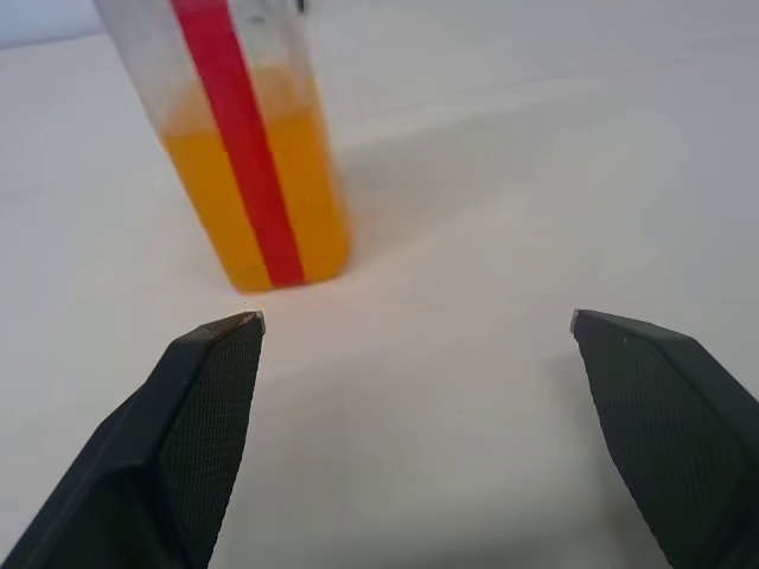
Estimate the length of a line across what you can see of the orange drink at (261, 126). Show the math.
True span ≈ 4.3 cm
Edge pixels: (166, 149), (321, 113)
Apparent span = √((321 − 166)² + (149 − 113)²) = 159 px
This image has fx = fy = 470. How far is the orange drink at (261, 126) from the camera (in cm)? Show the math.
Distance = focal length × true span ÷ apparent span = 470 × 4.3 ÷ 159 = 12.7 cm
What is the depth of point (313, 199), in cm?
13.9
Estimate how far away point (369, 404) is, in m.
0.110
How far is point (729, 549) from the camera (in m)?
0.060
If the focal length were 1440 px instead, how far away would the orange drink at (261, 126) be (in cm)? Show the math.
Distance = focal length × true span ÷ apparent span = 1440 × 4.3 ÷ 159 = 38.9 cm
